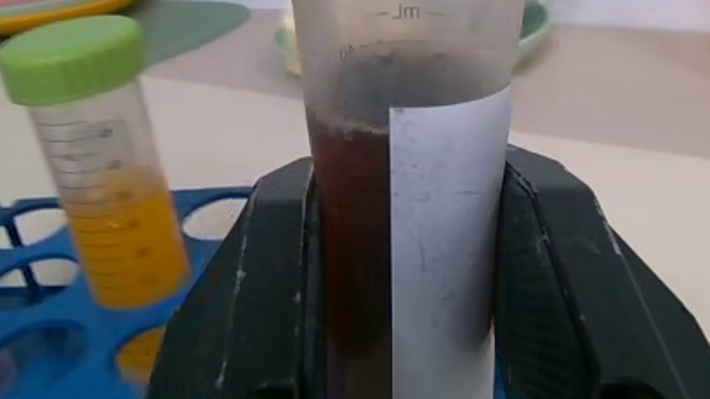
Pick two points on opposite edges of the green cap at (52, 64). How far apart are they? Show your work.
True span ≈ 3.2 cm
Edge pixels: (3, 74), (143, 46)
Apparent span = √((143 - 3)² + (74 - 46)²) = 143 px
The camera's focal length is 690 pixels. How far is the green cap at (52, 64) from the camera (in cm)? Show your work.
Depth = focal length × true span / apparent span = 690 × 3.2 / 143 = 15.4 cm
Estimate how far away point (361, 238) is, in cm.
7.6
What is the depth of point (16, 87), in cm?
15.6
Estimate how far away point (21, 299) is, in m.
0.206
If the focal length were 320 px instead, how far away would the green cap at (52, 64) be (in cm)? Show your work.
Depth = focal length × true span / apparent span = 320 × 3.2 / 143 = 7.2 cm
